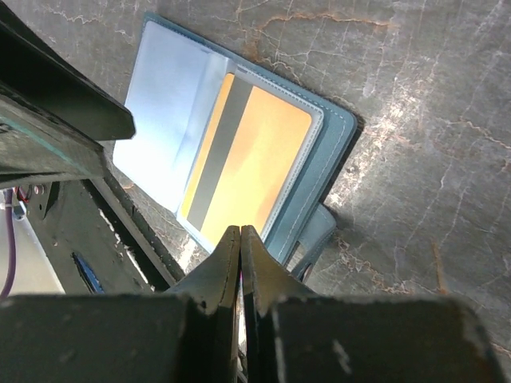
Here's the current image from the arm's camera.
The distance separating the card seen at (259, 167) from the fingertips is 33 mm.
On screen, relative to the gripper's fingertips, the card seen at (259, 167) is higher.
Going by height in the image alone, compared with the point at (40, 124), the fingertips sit lower.
